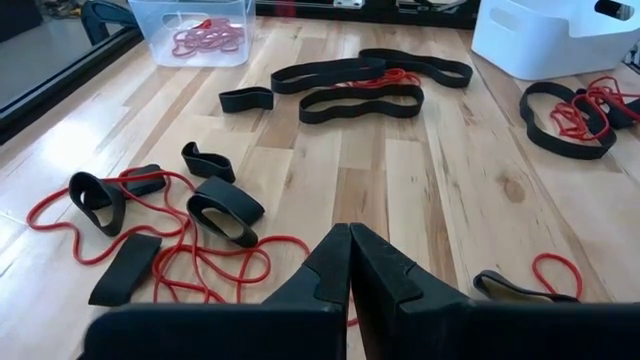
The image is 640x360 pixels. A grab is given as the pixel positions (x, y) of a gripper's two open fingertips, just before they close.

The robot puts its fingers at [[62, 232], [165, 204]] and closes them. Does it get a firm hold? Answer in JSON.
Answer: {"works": true}

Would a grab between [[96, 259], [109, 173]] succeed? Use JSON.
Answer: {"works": true}

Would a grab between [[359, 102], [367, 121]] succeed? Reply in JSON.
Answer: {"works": true}

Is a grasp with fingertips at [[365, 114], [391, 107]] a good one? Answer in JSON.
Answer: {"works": false, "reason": "finger_hits_object"}

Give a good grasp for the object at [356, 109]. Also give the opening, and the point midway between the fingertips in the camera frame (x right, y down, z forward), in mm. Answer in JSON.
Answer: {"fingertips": [[361, 100], [363, 124]], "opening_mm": 48, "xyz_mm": [44, -78, 355]}

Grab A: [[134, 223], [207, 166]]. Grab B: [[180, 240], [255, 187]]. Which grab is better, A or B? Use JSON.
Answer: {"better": "B", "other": "misses"}

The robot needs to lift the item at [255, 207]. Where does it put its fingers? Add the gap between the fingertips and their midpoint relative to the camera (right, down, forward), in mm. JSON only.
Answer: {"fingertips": [[194, 246], [255, 191]], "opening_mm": 64, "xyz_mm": [-71, 26, 242]}

